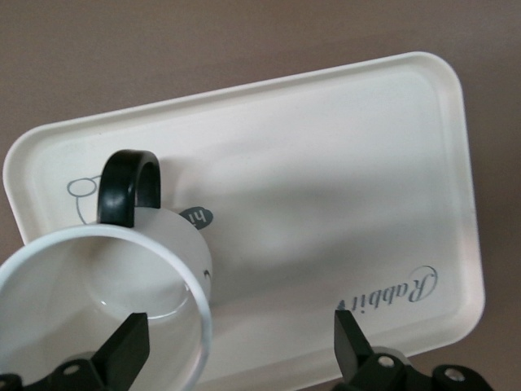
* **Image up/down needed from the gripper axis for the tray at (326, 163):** Up.
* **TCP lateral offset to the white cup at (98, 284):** 10.3 cm to the left.
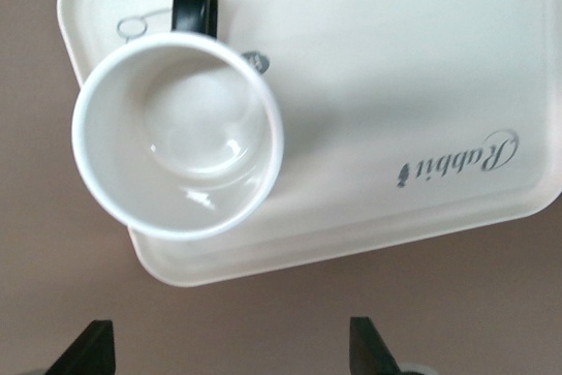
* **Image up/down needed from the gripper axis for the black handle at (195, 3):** Up.
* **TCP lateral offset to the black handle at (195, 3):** 1.8 cm to the left.
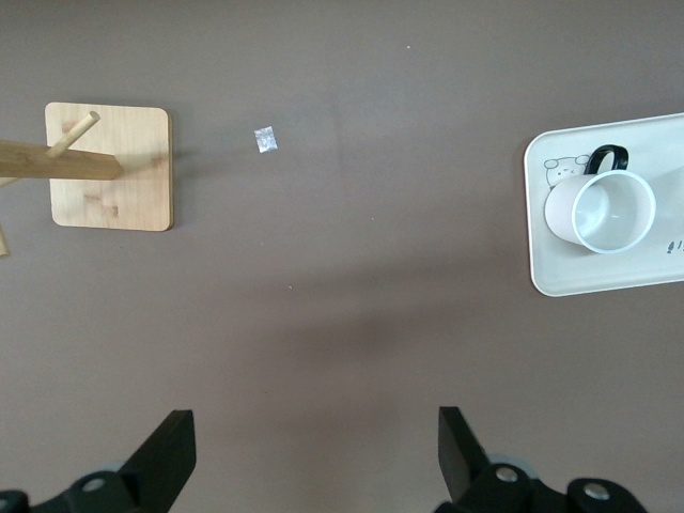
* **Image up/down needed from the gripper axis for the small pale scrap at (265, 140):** Up.
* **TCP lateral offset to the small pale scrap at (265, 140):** 9.6 cm to the left.
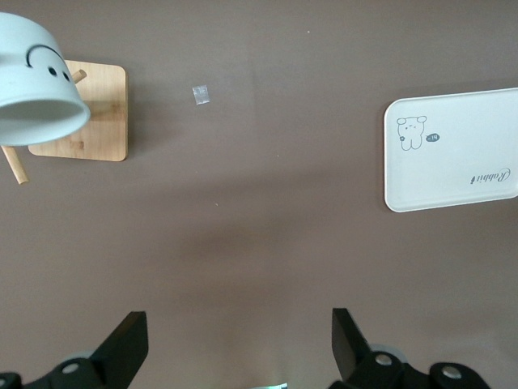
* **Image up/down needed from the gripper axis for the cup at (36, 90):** Up.
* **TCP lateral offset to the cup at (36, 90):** 16.8 cm to the left.
